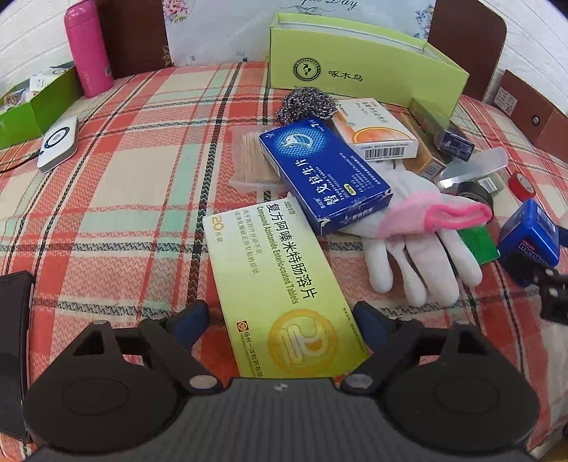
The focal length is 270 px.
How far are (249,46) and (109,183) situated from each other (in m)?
0.349

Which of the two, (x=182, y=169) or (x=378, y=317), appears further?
(x=182, y=169)

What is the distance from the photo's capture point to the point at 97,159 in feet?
0.739

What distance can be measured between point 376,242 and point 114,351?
0.514ft

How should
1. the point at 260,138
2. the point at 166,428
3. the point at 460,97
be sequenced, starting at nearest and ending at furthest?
the point at 166,428
the point at 260,138
the point at 460,97

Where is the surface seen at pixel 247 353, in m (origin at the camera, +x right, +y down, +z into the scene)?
(-0.016, 0.055, 0.119)

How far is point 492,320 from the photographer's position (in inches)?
5.96

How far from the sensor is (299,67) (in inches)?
10.98

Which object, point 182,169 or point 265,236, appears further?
point 182,169

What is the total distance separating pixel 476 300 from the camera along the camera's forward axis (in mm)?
161

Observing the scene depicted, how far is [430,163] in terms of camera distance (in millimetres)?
201

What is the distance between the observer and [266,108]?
278 millimetres

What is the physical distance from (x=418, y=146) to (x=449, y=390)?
0.225 meters

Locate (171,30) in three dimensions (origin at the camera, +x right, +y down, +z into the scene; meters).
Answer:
(-0.188, -0.364, 0.321)

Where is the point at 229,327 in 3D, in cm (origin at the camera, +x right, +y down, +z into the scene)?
(-2.6, 4.4, 12.6)

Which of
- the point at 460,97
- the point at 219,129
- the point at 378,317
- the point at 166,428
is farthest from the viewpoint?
the point at 460,97

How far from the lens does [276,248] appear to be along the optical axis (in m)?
0.148

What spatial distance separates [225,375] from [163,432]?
0.098 m

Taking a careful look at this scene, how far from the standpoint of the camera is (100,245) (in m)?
0.171

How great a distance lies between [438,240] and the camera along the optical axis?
0.510 ft

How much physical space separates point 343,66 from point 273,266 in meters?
0.278

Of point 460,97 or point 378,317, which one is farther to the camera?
point 460,97
